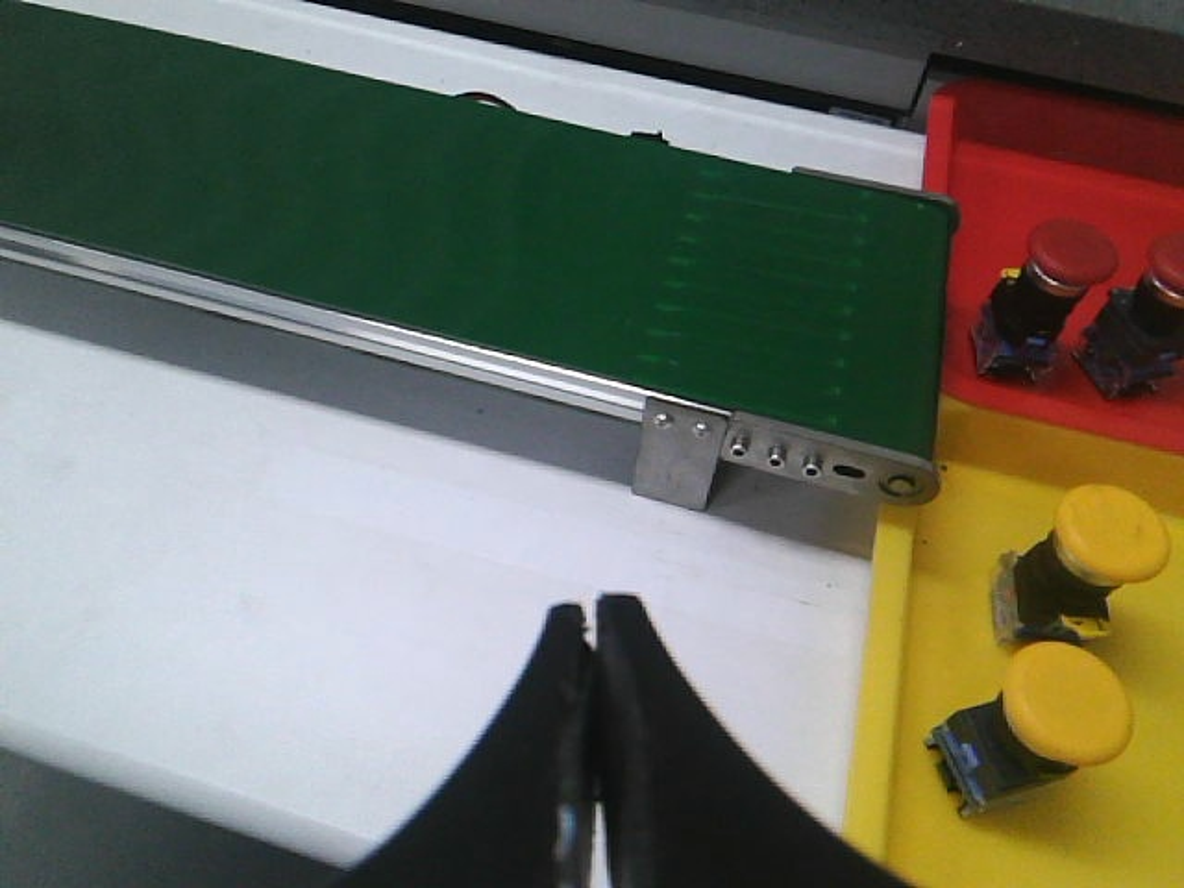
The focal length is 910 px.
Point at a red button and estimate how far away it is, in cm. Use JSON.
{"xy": [1070, 250], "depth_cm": 39.3}
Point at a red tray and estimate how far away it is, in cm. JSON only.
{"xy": [1022, 158], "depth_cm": 55.3}
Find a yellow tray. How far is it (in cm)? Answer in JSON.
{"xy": [1107, 824], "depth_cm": 33.0}
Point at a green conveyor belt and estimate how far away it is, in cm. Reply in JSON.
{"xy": [642, 263], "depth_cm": 39.3}
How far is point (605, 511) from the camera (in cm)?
40.2
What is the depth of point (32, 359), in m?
0.439
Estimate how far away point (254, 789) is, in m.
0.328
